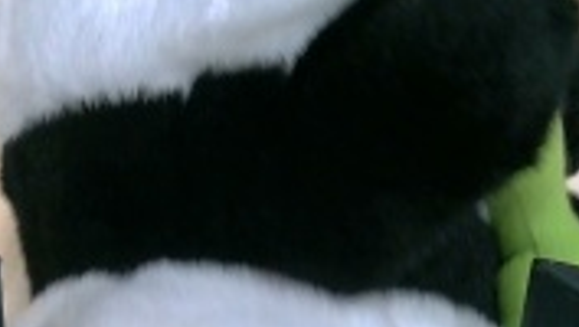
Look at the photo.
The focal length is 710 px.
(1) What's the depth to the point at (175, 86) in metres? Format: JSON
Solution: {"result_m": 0.110}
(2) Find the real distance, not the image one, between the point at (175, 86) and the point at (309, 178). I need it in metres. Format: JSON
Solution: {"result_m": 0.025}
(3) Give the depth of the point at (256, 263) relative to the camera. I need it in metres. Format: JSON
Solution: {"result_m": 0.107}
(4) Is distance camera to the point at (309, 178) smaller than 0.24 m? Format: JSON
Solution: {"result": true}
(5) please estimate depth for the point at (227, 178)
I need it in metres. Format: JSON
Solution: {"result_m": 0.109}
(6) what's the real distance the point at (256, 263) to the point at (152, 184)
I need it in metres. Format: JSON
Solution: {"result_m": 0.021}
